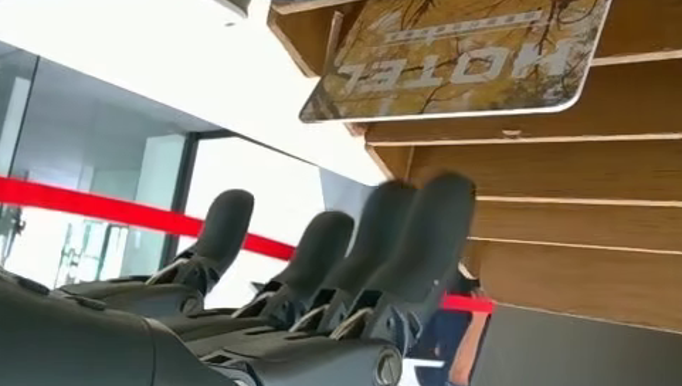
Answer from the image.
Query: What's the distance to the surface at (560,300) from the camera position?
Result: 21.1cm
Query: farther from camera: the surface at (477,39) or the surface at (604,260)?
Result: The surface at (604,260)
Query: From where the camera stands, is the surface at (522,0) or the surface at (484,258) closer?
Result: The surface at (522,0)
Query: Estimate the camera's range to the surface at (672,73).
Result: 14.1cm
